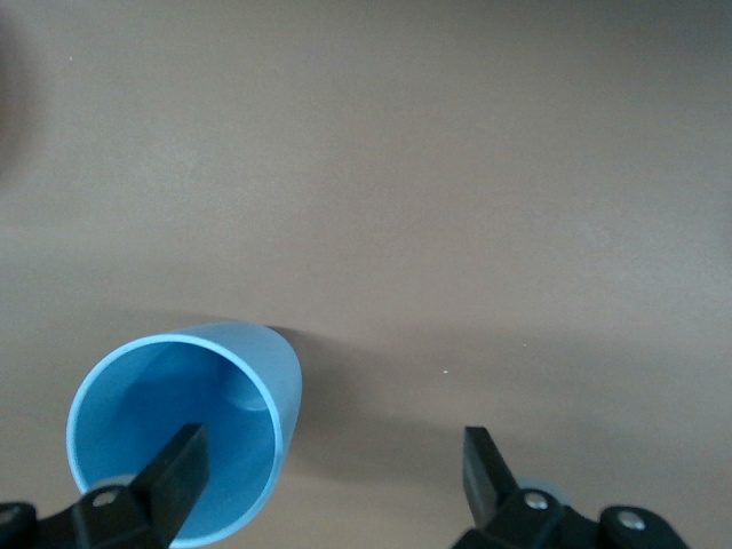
Prompt: Distance between end-effector fingertips and the blue cup @ x=230, y=376? Use a full sentence.
Response: The blue cup @ x=230, y=376 lies roughly 121 mm from the fingertips.

